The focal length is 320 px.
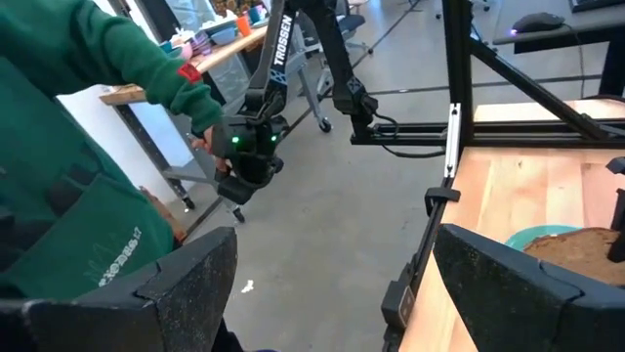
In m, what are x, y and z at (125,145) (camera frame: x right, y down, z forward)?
(-1.198, -0.217, 2.046)

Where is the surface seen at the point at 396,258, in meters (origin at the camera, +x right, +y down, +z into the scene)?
(0.419, 0.383, 1.513)

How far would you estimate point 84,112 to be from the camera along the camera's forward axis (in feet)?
6.088

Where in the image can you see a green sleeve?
[100, 61]

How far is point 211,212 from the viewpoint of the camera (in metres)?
2.249

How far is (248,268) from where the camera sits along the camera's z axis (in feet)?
5.780

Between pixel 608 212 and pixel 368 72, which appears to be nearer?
pixel 608 212

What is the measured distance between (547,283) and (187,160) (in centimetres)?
237.9

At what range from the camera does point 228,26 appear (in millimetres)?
2020

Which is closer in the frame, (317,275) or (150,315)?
(150,315)

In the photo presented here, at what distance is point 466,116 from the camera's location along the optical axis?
65.5cm

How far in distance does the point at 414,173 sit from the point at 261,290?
1.137 metres

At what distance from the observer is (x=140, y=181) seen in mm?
2169

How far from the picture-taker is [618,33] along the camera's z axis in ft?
2.623

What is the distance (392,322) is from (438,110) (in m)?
2.364

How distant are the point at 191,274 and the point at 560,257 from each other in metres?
0.475

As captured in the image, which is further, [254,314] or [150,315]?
[254,314]

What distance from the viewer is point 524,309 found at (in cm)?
7.0
